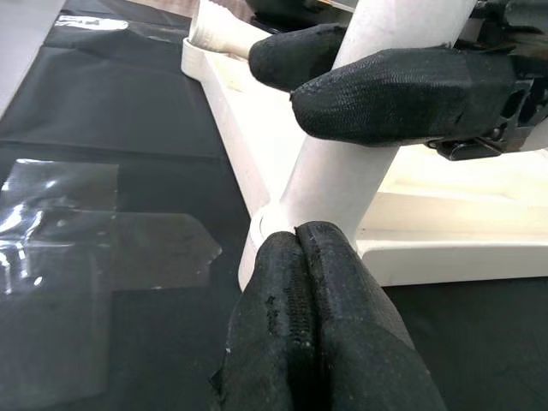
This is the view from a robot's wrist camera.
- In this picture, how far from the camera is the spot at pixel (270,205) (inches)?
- 6.7 inches.
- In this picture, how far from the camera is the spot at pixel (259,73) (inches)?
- 6.1 inches.
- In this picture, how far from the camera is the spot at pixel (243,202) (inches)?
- 10.3 inches.
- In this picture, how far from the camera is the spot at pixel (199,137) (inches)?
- 12.5 inches.
